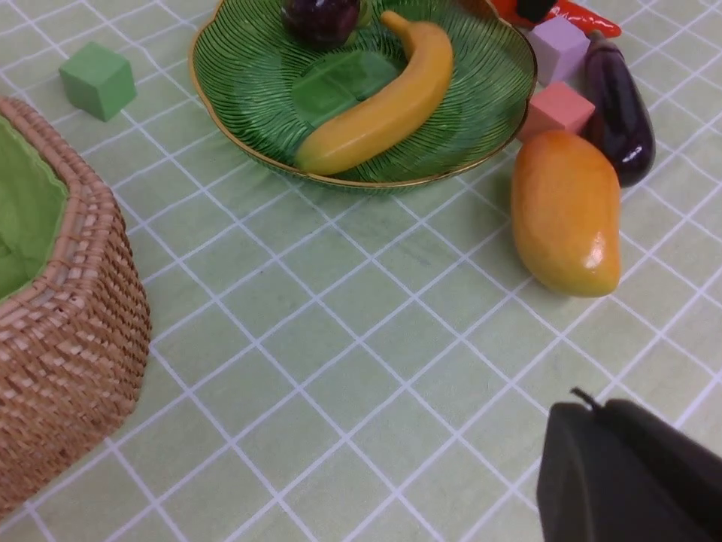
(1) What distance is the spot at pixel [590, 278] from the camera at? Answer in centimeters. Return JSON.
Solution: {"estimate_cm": 39.7}
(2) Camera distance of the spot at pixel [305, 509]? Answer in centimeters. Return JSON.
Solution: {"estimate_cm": 34.7}
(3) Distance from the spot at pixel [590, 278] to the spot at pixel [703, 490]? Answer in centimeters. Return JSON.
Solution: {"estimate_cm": 32.3}
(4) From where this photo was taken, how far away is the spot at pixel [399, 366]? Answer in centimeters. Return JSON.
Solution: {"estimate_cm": 40.5}
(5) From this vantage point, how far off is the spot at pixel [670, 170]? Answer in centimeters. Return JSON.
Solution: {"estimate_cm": 53.4}
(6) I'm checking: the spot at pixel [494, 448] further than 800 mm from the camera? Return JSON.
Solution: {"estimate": false}
